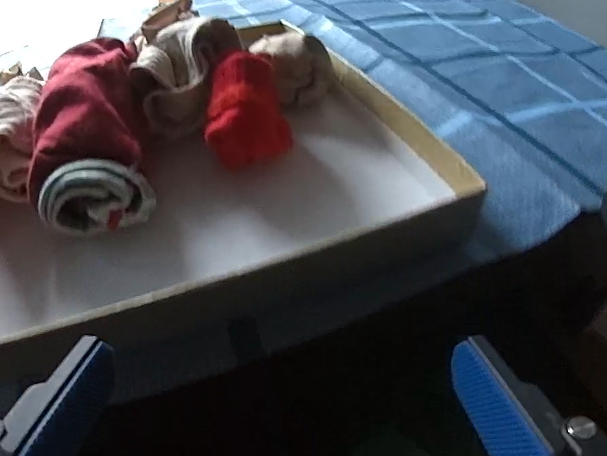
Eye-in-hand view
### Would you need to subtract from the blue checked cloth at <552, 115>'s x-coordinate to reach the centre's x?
yes

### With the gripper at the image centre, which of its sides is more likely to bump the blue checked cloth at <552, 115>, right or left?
right

